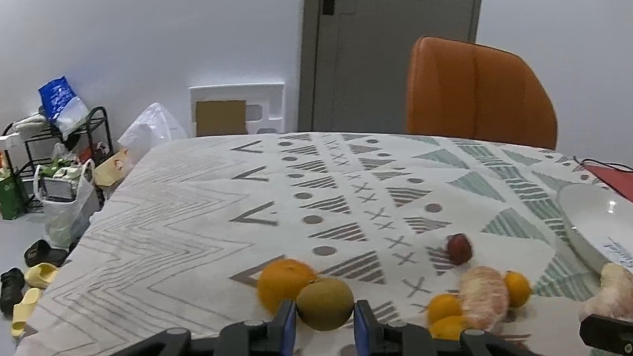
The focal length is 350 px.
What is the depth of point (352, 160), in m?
0.440
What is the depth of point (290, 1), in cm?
136.5
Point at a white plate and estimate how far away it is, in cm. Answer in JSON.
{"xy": [609, 228], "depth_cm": 34.0}
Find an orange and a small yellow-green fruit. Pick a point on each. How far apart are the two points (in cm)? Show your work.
Orange: at (281, 279), depth ≈ 21.6 cm
Small yellow-green fruit: at (324, 303), depth ≈ 14.7 cm
Difference in the image plane ≈ 2.7 cm
Depth difference = 21.6 − 14.7 = 6.9 cm
Distance = √(difference in the image plane² + depth difference²) = √(2.7² + 6.9²) = 7.4 cm
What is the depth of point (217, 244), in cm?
28.4
